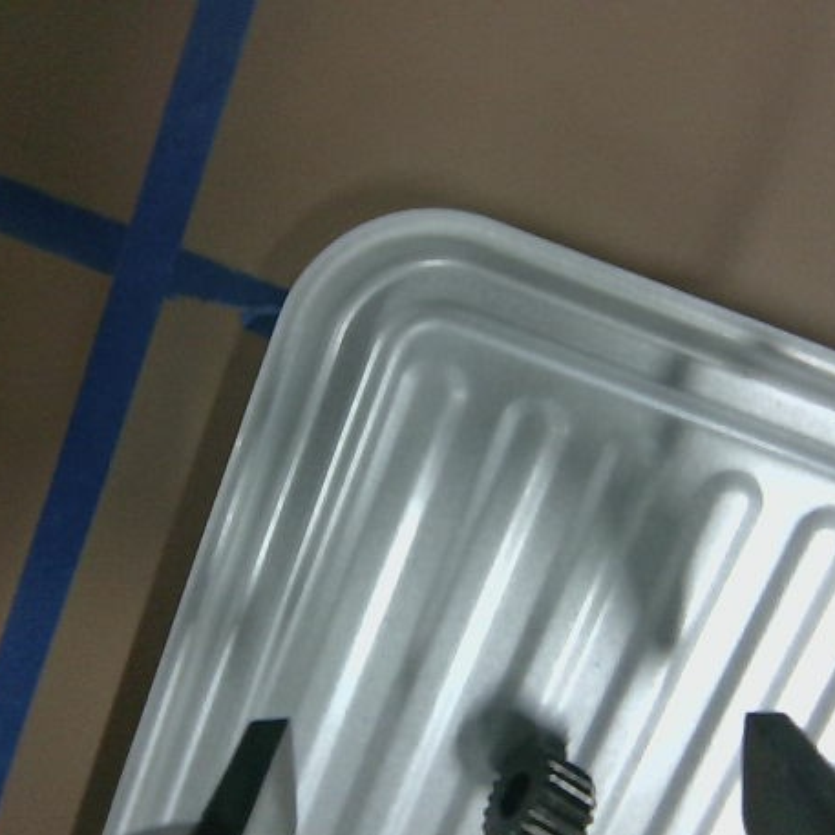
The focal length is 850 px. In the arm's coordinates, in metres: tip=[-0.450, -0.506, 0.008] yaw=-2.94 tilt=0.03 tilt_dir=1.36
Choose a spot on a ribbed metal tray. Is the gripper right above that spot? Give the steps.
Ribbed metal tray: at (547, 492)
Where the gripper would land: (510, 712)
Offset right in the picture ~ 0.007 m
Offset up in the picture ~ 0.046 m
Picture right, in the arm's axes = (cos(yaw), sin(yaw)) = (cos(-2.94), sin(-2.94)) = (-0.980, -0.200)
Picture up, in the arm's axes = (-sin(yaw), cos(yaw)) = (0.200, -0.980)
Move = offset right * picture right + offset up * picture up = 0.007 * (-0.980, -0.200) + 0.046 * (0.200, -0.980) = (0.002, -0.046) m
Goal = tip + move = (-0.450, -0.506) + (0.002, -0.046) = (-0.448, -0.552) m
Distance to move = sqrt(0.002**2 + (-0.046)**2) = 0.046 m
Lined up (within 0.02 m)? 0.046 >= 0.02, so no
